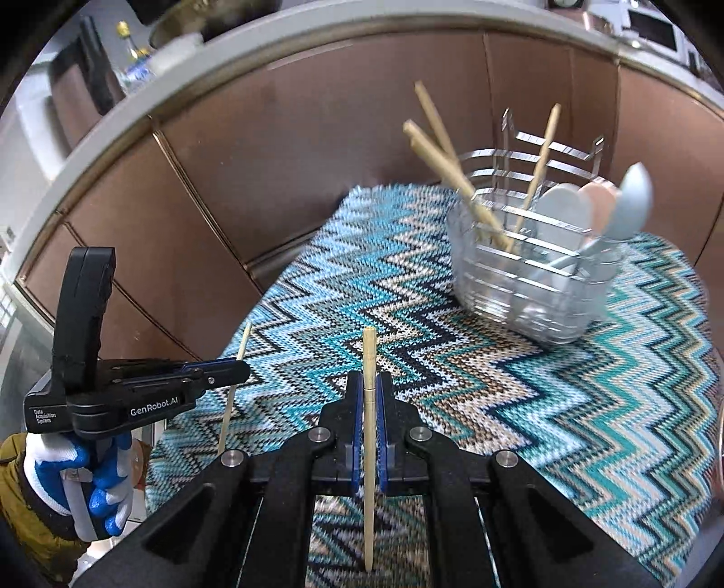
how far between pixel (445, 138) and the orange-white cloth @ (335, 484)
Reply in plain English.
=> I can't tell, because I don't see any orange-white cloth.
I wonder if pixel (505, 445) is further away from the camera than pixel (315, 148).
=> no
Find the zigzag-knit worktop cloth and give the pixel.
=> (453, 362)
